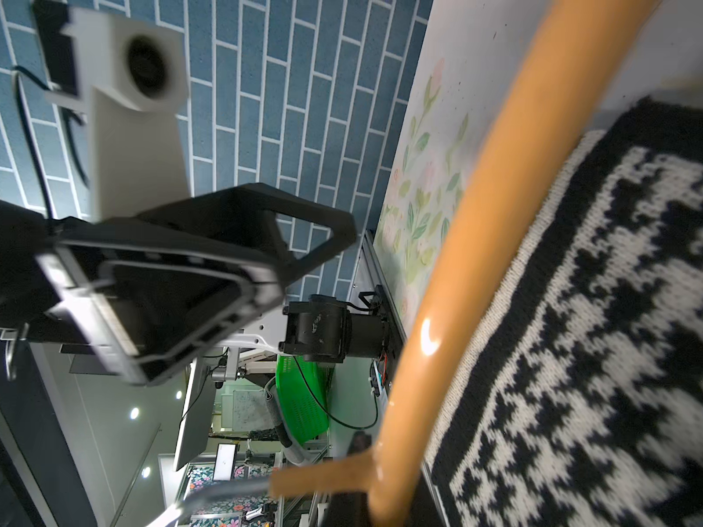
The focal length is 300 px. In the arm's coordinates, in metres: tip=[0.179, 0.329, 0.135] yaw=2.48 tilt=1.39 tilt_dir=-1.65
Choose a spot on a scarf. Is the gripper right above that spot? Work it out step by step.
Scarf: at (630, 319)
Going straight down, the gripper lands at: (616, 445)
Error right in the picture: about 0.025 m
Error up in the picture: about 0.043 m
Picture right, in the arm's axes = (cos(yaw), sin(yaw)) = (cos(2.48), sin(2.48)) = (-0.789, 0.614)
Picture up, in the arm's axes = (-sin(yaw), cos(yaw)) = (-0.614, -0.789)
Move = error right * picture right + error up * picture up = 0.025 * (-0.789, 0.614) + 0.043 * (-0.614, -0.789) = (-0.046, -0.019) m
Goal = tip + move = (0.179, 0.329) + (-0.046, -0.019) = (0.133, 0.310) m
Distance to move = sqrt((-0.046)^2 + (-0.019)^2) = 0.050 m
Lined up (within 0.02 m)? 0.050 >= 0.02, so no
